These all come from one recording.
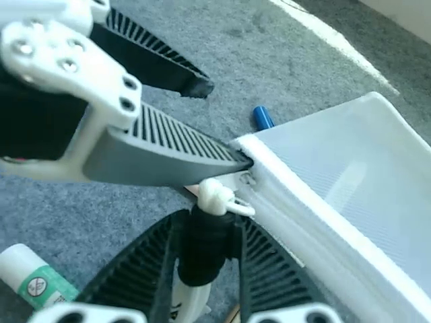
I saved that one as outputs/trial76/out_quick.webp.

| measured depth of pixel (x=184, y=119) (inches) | 10.1 |
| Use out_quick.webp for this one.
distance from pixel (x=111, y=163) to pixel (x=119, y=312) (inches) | 1.6 |
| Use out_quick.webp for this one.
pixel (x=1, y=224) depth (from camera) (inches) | 7.5 |
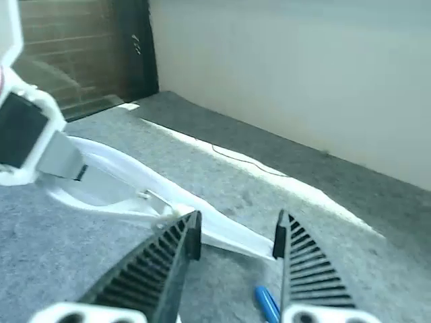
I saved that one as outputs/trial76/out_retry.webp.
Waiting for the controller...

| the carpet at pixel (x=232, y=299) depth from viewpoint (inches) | 11.5 |
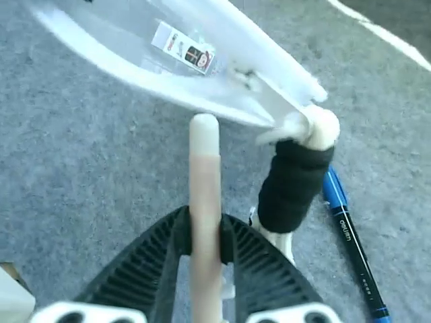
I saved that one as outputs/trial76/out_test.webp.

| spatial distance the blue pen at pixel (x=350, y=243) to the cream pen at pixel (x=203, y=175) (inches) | 5.4 |
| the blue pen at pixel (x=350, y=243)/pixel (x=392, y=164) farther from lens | pixel (x=392, y=164) |
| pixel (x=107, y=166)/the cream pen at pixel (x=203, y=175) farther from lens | pixel (x=107, y=166) |
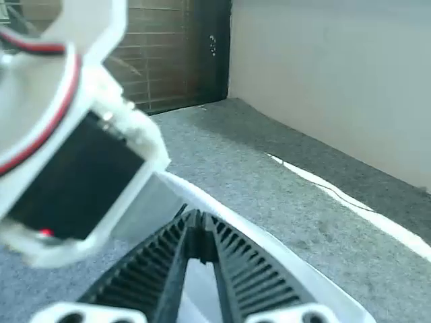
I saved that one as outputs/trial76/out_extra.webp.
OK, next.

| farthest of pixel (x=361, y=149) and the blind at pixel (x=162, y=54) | blind at pixel (x=162, y=54) |
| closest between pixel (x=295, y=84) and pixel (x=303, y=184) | pixel (x=303, y=184) |
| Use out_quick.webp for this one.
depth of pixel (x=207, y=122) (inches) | 10.2 |
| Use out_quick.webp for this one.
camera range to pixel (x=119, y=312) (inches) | 2.8 |
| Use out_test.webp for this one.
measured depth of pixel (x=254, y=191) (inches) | 9.3 |
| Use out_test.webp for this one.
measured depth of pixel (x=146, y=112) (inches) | 10.8 |
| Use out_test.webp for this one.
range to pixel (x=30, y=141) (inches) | 10.3 |
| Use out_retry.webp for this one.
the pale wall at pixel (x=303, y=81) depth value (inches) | 18.3 |
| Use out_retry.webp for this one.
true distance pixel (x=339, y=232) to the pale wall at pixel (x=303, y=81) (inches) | 9.2 |
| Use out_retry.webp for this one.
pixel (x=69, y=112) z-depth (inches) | 25.9 |
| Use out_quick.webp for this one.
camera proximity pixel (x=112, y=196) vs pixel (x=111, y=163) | pixel (x=111, y=163) |
